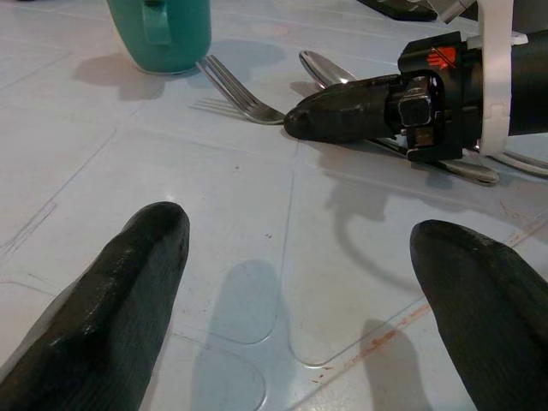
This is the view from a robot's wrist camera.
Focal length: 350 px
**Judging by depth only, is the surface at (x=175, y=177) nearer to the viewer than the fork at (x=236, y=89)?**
yes

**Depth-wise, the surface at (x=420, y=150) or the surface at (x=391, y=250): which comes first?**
the surface at (x=391, y=250)

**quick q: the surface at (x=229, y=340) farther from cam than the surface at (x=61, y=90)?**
no

